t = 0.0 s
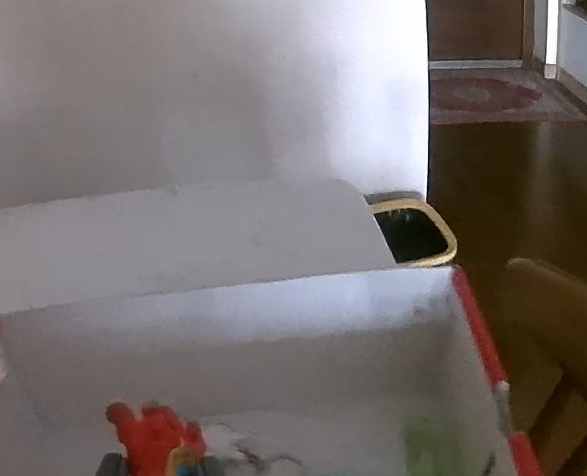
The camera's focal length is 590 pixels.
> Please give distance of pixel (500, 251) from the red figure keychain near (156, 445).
171.7 centimetres
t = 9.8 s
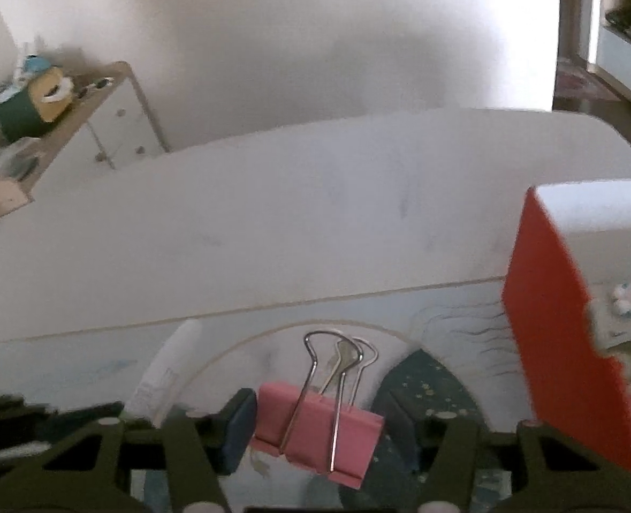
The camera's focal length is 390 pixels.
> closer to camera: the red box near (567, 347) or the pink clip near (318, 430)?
the pink clip
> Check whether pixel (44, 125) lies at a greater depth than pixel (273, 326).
yes
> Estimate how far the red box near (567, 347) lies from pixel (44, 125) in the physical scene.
105.6 centimetres
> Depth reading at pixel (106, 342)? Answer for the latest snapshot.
33.3 centimetres
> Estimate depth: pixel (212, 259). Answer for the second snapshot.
37.6 centimetres
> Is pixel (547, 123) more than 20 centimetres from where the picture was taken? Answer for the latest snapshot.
yes
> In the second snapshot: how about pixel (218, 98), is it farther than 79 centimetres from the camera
yes
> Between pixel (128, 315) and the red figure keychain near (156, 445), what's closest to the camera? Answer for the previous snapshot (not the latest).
the red figure keychain near (156, 445)
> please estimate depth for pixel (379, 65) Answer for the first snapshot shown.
124.1 centimetres
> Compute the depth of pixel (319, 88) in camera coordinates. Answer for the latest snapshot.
109.3 centimetres
